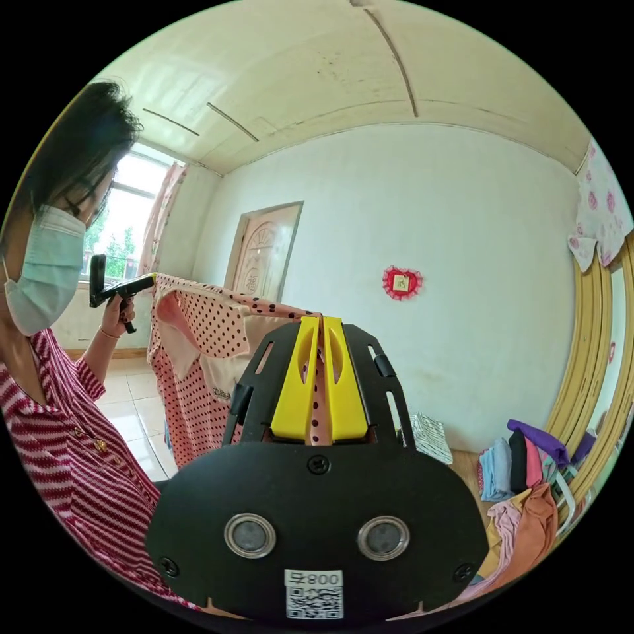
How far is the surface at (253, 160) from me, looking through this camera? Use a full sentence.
The surface at (253, 160) sits 209.9 cm from the camera.
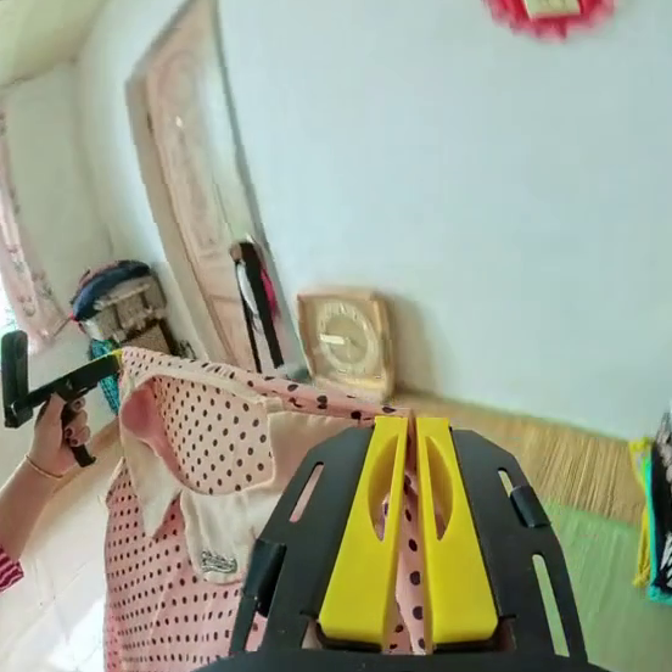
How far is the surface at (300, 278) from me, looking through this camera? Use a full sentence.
The surface at (300, 278) sits 130.5 cm from the camera.
